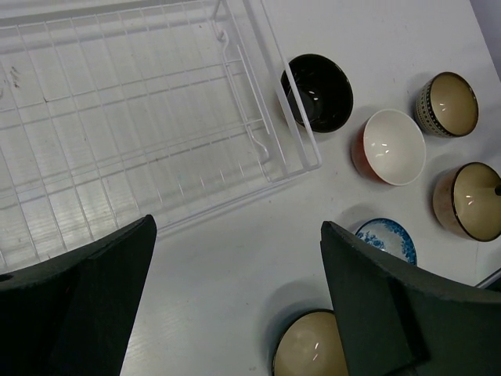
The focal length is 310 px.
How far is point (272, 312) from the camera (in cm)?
42.1
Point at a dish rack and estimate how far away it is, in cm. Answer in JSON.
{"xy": [136, 113], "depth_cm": 39.4}
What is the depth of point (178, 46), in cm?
42.3
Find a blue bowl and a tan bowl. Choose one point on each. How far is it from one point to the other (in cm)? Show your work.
Blue bowl: at (381, 233), depth ≈ 46.1 cm
Tan bowl: at (466, 201), depth ≈ 54.8 cm
Gap across the image ≈ 19.9 cm
Depth gap = 54.8 − 46.1 = 8.7 cm
Straight-line distance = √(gap across the image² + depth gap²) = √(19.9² + 8.7²) = 21.7 cm
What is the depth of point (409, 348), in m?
0.07
